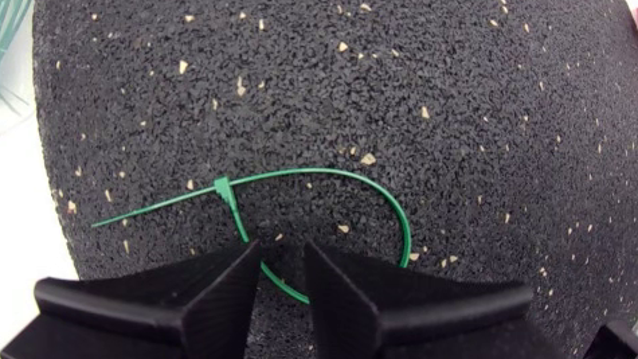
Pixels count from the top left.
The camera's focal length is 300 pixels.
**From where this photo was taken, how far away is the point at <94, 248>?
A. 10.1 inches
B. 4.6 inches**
B

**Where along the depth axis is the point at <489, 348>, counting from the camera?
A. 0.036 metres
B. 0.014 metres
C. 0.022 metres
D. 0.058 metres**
A

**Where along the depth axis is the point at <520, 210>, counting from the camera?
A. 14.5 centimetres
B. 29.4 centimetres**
A

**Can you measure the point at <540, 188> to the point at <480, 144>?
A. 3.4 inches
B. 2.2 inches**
B

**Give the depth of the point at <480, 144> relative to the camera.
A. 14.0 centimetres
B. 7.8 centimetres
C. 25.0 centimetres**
A

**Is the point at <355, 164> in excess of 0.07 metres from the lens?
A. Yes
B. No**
A

